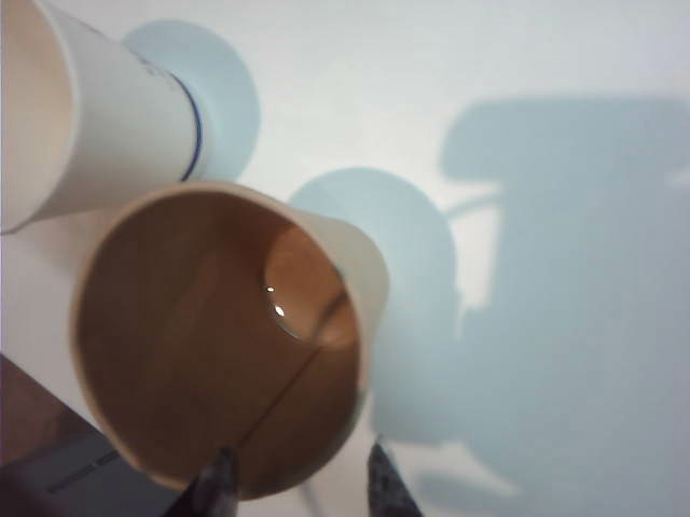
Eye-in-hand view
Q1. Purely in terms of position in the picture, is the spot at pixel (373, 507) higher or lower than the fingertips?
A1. The spot at pixel (373, 507) is lower in the picture.

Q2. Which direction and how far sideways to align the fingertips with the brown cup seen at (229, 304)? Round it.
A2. About 4 centimetres to the left.

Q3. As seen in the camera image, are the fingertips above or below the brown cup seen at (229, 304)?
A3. The fingertips appear below the brown cup seen at (229, 304) in the camera image.

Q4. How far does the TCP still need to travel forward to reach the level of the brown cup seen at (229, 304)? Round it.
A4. About 8 centimetres.

